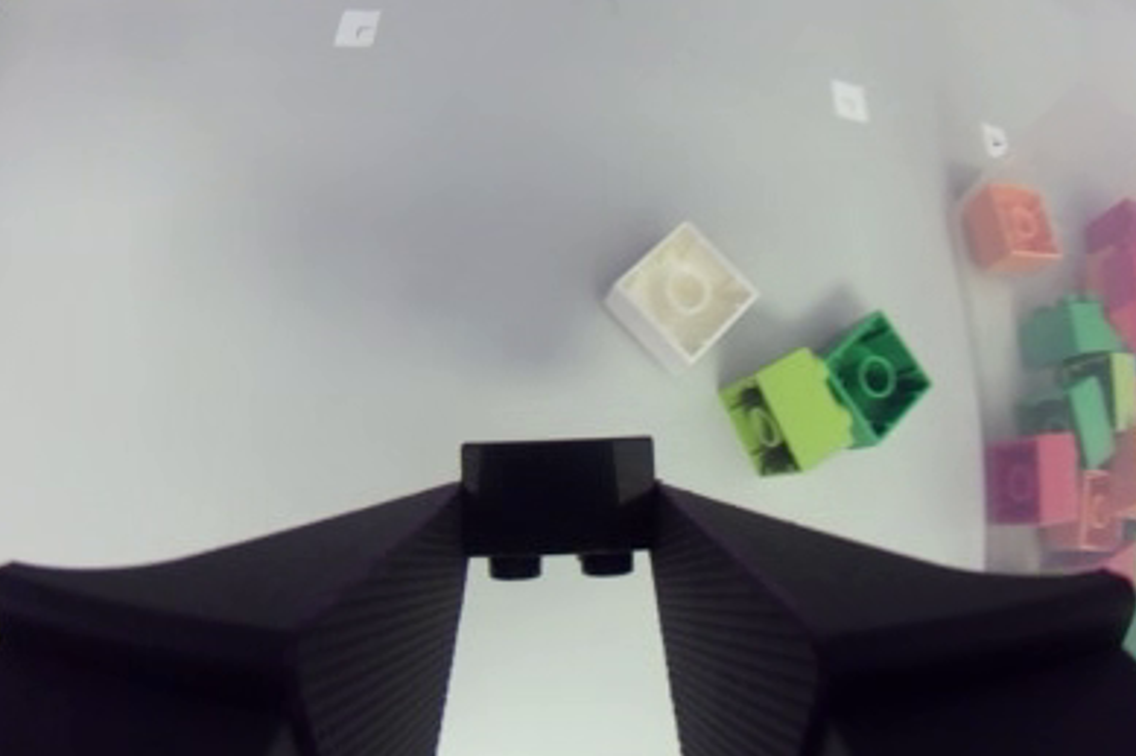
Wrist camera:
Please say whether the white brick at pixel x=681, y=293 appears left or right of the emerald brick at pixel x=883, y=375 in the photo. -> Left.
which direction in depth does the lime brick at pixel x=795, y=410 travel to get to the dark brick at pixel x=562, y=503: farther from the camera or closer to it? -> Closer.
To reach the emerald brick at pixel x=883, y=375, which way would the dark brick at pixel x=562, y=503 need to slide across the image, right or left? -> Right.
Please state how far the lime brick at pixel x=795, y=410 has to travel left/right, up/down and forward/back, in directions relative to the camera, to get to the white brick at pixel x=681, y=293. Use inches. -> 1.2 inches left / 1.3 inches up / 0.6 inches forward.
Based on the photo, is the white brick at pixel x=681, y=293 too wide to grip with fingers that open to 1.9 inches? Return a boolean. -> False
